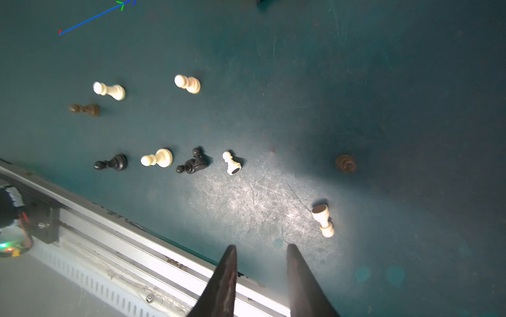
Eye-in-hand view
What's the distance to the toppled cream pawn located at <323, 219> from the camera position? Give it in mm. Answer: It's about 172 mm away.
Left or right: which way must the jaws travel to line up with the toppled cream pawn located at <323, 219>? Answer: From what I can see, right.
